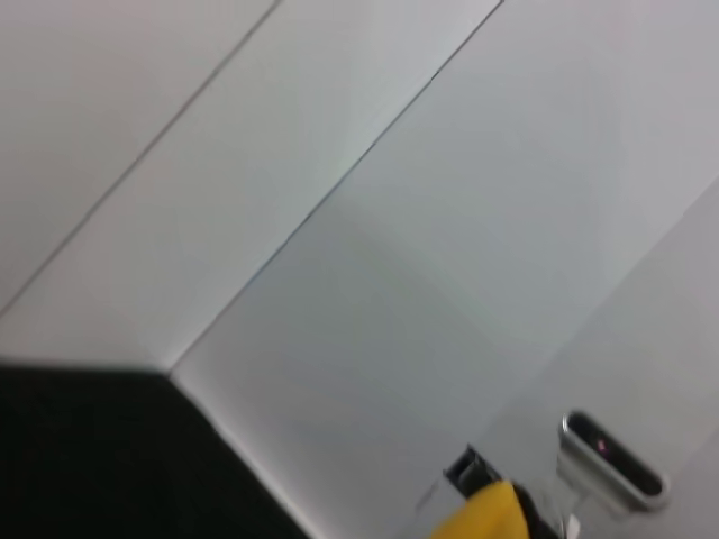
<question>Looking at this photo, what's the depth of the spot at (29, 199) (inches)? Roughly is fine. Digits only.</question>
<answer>23</answer>
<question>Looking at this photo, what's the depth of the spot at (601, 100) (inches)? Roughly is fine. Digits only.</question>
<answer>37</answer>
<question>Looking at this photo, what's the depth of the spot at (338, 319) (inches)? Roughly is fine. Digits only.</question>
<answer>38</answer>
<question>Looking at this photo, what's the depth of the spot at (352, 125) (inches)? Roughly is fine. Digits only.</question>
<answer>36</answer>
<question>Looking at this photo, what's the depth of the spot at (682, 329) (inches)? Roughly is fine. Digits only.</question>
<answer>40</answer>
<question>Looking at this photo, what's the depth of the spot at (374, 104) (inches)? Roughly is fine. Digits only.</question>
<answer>36</answer>
